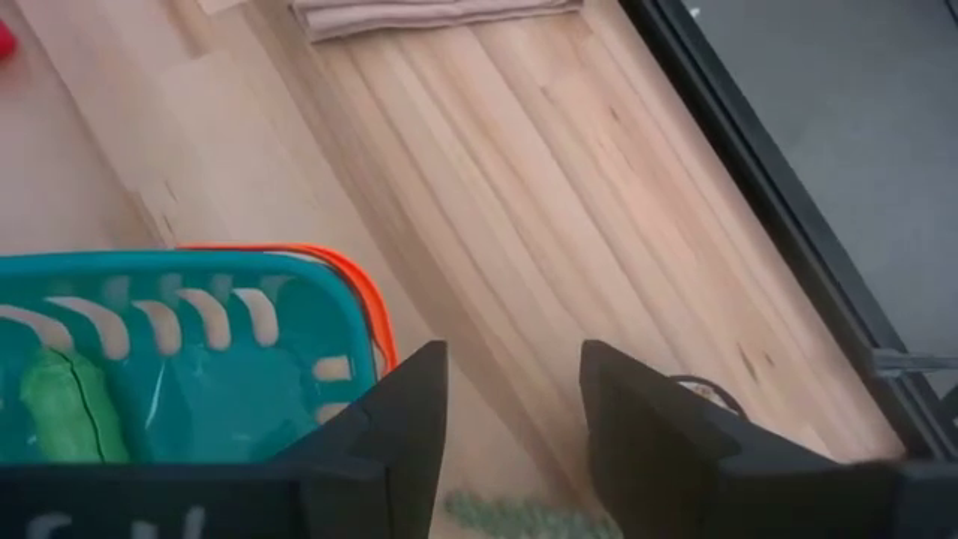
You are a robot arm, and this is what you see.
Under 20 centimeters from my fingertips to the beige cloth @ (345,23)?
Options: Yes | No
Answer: No
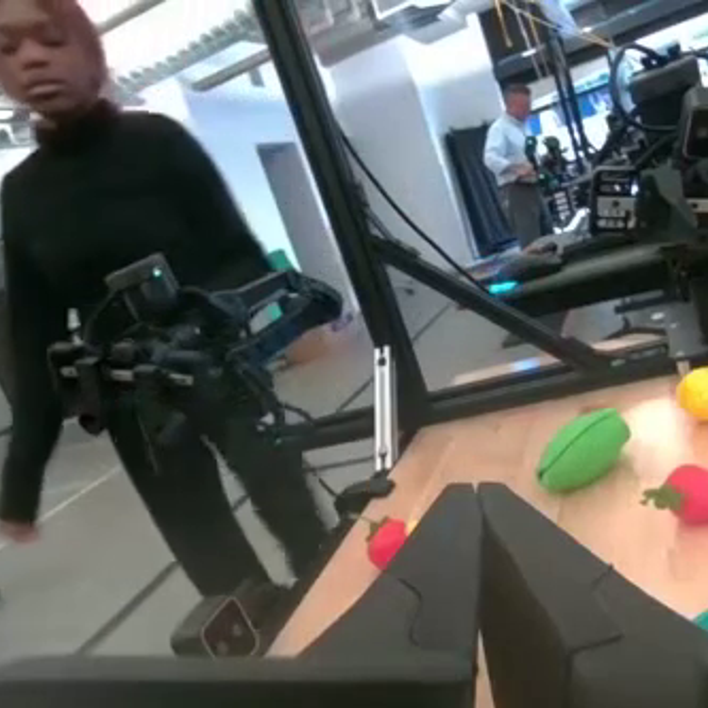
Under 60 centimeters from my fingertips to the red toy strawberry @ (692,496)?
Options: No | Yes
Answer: Yes
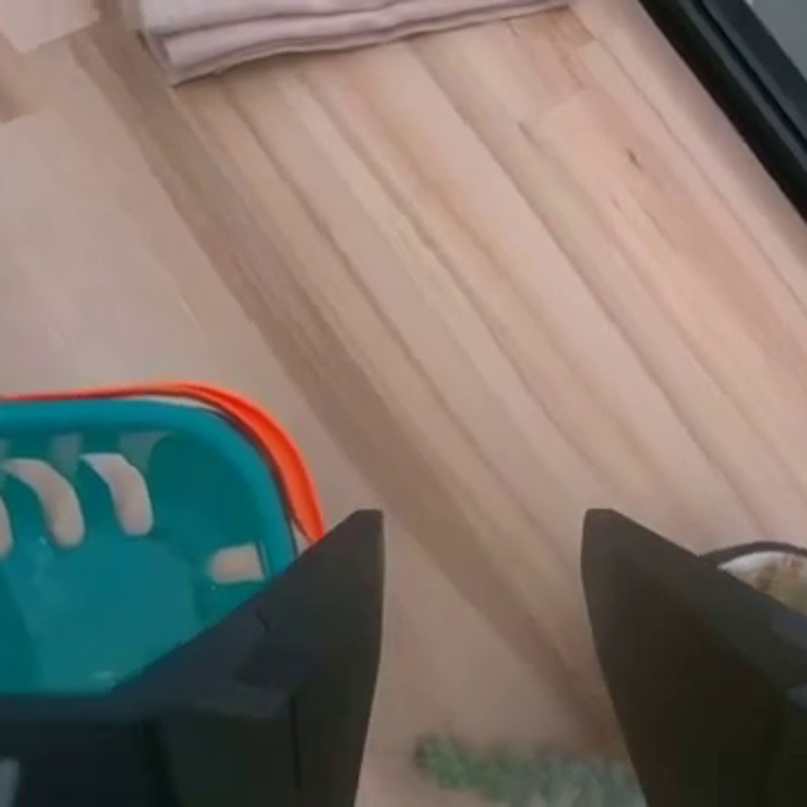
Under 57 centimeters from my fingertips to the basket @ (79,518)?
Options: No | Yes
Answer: Yes
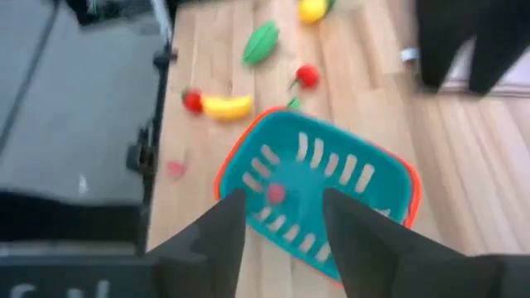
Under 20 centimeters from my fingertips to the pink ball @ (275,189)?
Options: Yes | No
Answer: No
